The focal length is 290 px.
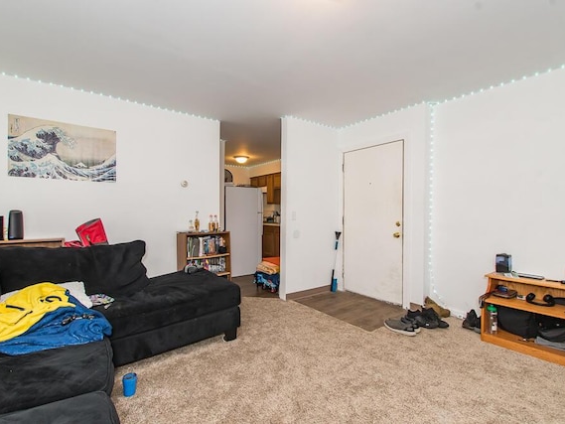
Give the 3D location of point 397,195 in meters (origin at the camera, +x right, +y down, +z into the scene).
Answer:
(1.51, -0.22, 3.85)

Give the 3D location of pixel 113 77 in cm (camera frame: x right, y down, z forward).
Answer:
(-170, -135, 283)

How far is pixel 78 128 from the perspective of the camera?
3114 mm

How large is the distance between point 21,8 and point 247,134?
3.30m

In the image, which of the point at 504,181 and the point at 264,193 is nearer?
the point at 504,181

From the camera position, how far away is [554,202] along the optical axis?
2.76 metres

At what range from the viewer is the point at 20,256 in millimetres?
2178

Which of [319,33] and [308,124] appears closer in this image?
[319,33]

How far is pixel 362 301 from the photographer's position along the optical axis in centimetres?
401

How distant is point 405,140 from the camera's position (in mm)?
3736

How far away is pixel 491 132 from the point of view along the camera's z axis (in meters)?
3.15

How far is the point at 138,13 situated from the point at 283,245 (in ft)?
9.76

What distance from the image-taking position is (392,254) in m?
3.90

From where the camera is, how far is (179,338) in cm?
236

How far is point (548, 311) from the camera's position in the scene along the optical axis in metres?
2.49

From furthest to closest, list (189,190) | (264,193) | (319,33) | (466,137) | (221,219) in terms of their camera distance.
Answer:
1. (264,193)
2. (221,219)
3. (189,190)
4. (466,137)
5. (319,33)

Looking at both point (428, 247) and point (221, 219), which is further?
point (221, 219)

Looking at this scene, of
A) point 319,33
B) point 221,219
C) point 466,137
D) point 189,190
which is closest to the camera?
point 319,33

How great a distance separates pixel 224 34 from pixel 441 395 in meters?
2.95

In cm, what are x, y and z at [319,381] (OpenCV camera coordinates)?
(26, 121, 206)

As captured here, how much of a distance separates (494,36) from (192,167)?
11.2 feet

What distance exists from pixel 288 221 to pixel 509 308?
252 cm

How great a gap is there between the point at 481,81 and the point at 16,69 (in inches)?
179
